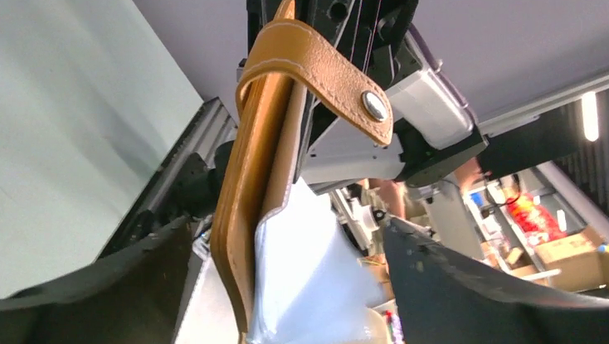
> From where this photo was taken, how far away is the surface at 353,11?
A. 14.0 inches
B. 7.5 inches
B.
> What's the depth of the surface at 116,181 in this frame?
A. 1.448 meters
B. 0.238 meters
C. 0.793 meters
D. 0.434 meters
D.
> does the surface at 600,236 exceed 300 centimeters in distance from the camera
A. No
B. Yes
B.
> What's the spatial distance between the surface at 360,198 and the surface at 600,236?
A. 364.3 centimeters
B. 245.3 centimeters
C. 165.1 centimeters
A.
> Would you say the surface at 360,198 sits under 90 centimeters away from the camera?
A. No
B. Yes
A.
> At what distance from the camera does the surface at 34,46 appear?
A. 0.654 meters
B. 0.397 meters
B.
